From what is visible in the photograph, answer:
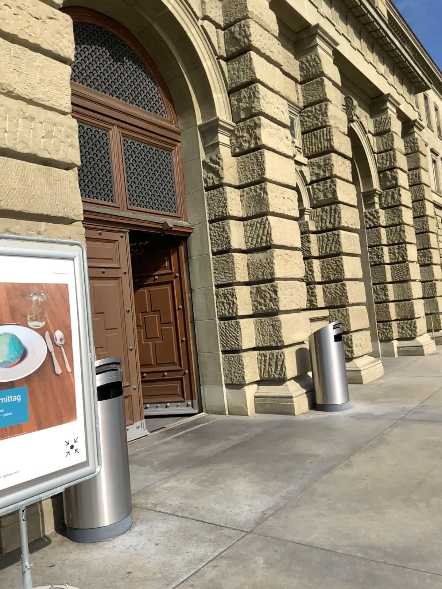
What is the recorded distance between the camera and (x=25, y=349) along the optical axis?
2.60 meters

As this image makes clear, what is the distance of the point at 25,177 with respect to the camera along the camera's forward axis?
405cm

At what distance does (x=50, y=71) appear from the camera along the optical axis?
4.41 meters

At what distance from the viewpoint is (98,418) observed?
2.96 metres

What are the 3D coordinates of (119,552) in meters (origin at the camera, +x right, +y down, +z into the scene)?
(-0.65, 1.70, 3.15)

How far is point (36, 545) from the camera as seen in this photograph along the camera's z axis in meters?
3.34

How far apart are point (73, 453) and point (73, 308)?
83 cm

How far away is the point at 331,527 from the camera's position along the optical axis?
3.35 m

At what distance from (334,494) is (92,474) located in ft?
6.41

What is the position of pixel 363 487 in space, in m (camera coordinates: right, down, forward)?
(1.14, 1.58, 3.86)

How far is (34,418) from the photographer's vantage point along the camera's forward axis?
2.63 meters

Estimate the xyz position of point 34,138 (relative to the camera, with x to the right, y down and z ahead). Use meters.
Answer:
(-1.58, -1.28, 4.16)

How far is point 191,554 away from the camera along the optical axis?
3.07m

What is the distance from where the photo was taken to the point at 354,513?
11.5 feet
